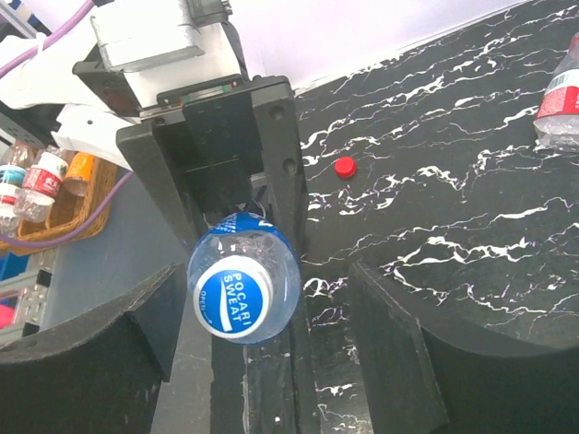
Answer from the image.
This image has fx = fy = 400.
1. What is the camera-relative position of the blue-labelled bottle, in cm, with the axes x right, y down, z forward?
(-1.1, 2.0, 15.1)
